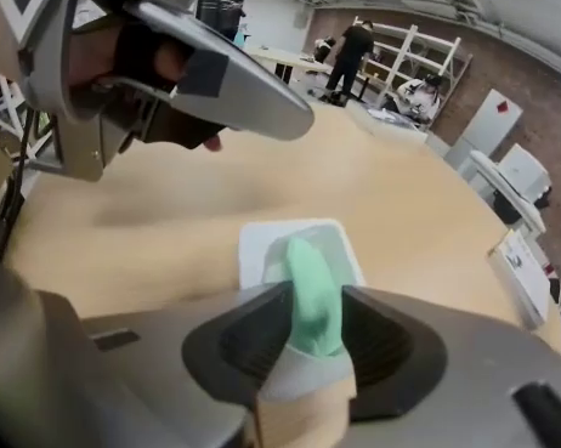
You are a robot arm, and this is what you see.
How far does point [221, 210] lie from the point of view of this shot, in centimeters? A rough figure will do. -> Approximately 22 centimeters
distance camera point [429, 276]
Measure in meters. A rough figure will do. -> Approximately 0.20 meters
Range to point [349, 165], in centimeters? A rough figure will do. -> Approximately 31 centimeters
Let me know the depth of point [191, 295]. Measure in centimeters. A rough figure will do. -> Approximately 16 centimeters
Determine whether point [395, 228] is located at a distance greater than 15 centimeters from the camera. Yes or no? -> Yes
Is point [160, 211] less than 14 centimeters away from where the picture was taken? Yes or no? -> No
